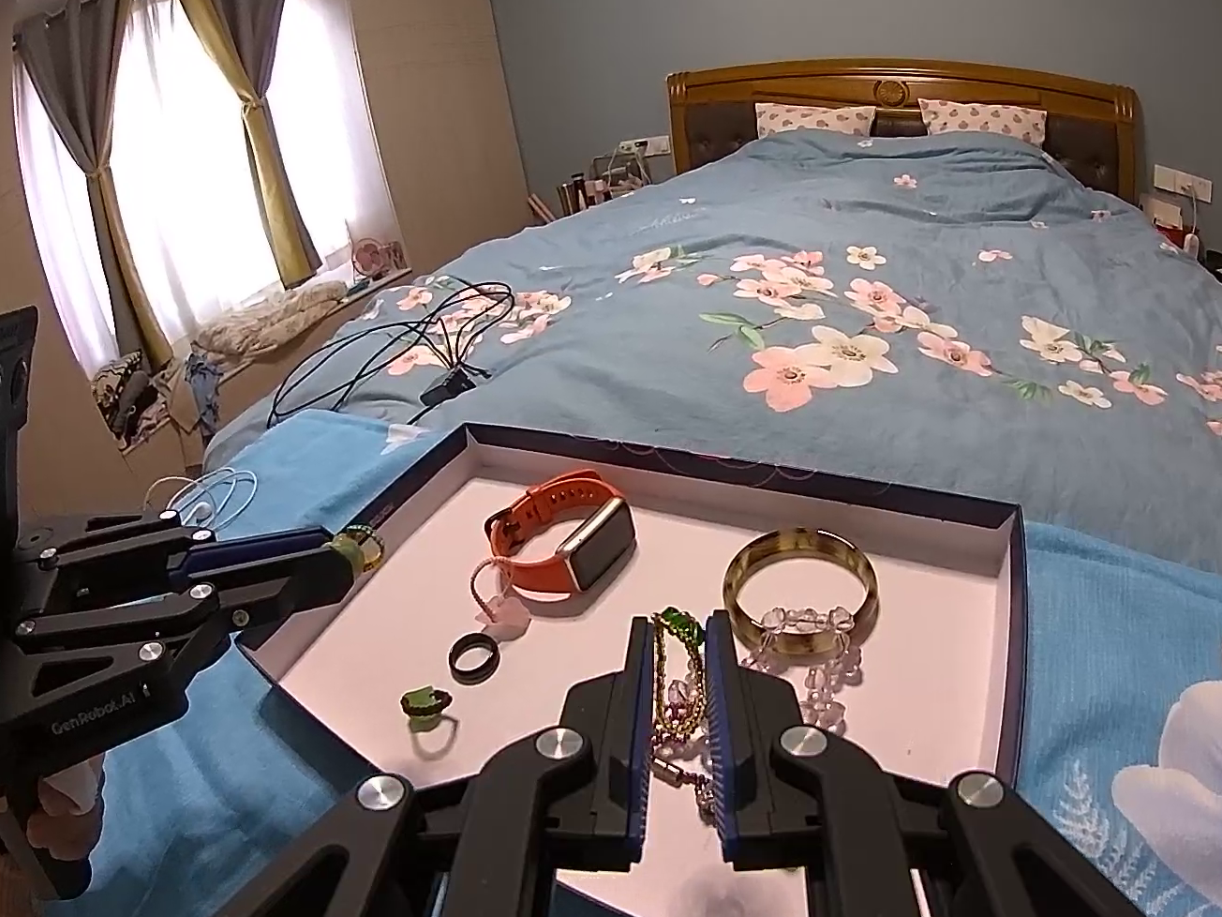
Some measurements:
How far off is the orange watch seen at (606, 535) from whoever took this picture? 24.9 centimetres
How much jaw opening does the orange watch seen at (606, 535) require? 6.1 centimetres
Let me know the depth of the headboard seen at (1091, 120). 121.9 centimetres
